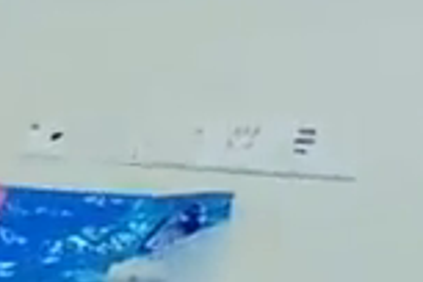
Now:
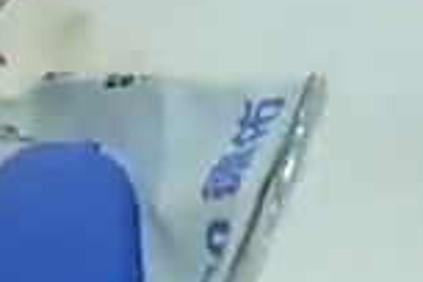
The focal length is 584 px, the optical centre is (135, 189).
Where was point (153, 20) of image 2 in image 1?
out of view
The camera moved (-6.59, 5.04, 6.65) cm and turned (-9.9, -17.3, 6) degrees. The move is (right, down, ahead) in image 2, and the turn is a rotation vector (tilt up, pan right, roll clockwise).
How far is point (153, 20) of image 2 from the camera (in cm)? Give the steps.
Match in image 1: out of view, so can't triangulate
Depth ≈ 45.6 cm
